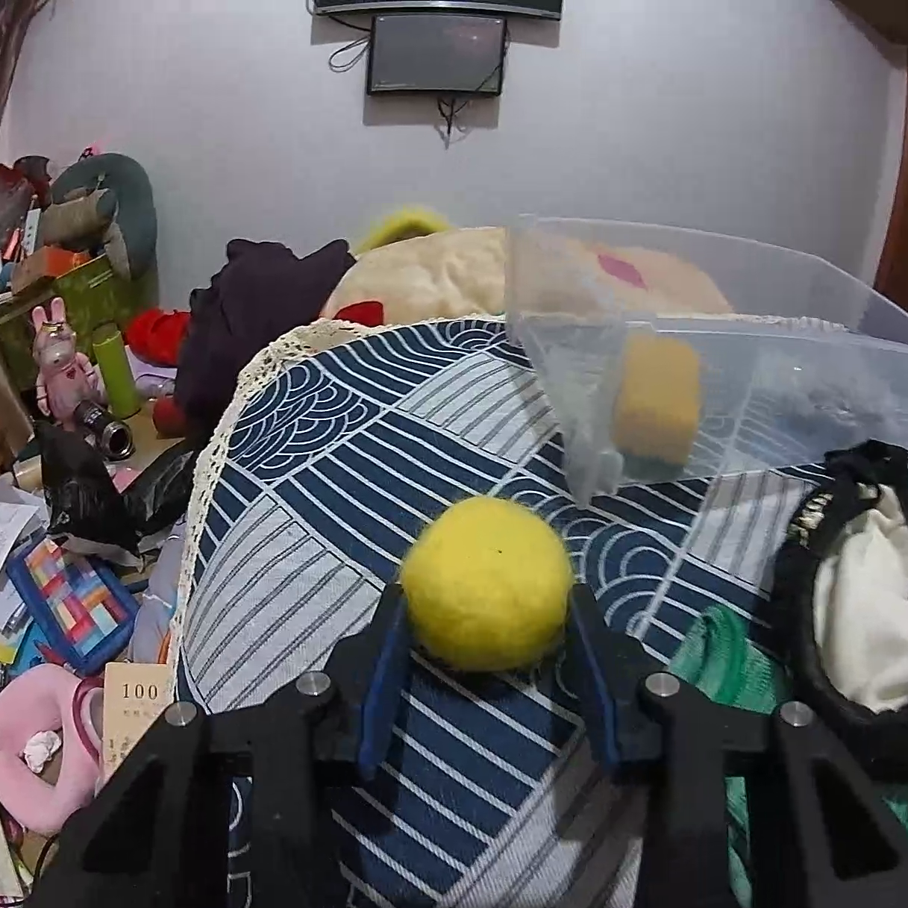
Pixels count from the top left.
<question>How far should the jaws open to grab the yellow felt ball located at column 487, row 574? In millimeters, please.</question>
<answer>43 mm.</answer>
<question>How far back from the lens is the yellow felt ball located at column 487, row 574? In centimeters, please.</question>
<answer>11 cm.</answer>
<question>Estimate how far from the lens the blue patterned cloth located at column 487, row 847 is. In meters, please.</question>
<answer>0.09 m.</answer>
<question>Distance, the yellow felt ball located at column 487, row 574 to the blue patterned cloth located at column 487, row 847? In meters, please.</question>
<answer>0.07 m.</answer>
